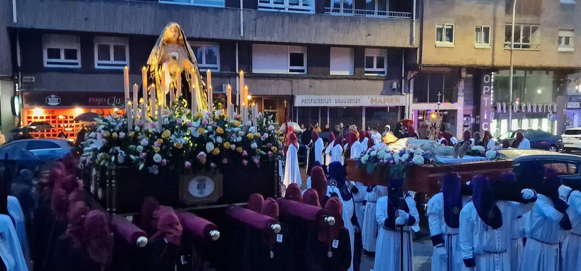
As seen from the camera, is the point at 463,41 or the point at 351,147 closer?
the point at 351,147

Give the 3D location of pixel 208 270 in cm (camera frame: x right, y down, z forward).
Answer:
(-108, 178, 589)

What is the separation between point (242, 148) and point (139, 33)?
55.3ft

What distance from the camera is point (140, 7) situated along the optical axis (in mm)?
19812

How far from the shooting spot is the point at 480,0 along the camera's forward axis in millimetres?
25719

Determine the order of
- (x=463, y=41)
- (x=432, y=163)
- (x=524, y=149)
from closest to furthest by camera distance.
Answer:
(x=432, y=163)
(x=524, y=149)
(x=463, y=41)

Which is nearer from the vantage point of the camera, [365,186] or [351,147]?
[365,186]

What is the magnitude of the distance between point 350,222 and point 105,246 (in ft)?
10.6

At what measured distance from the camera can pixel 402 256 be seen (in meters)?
5.83

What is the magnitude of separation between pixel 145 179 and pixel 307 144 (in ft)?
36.5

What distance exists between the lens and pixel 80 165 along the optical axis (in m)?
6.00

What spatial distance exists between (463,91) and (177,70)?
76.8 ft

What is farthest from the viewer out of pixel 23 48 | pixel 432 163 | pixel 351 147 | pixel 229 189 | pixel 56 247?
pixel 23 48

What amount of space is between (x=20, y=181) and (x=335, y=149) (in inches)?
349

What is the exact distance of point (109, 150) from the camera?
4652mm

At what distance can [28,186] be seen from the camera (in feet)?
19.1

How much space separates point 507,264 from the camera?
5.11 m

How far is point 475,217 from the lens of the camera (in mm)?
4949

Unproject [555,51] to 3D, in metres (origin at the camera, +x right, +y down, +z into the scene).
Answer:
(16.41, -5.22, 27.64)

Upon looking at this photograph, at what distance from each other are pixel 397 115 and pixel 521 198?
69.3 ft

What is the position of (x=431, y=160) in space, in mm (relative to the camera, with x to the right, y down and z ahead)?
(2324, 409, 7387)

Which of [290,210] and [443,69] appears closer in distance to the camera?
[290,210]

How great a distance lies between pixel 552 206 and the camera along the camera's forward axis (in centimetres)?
540
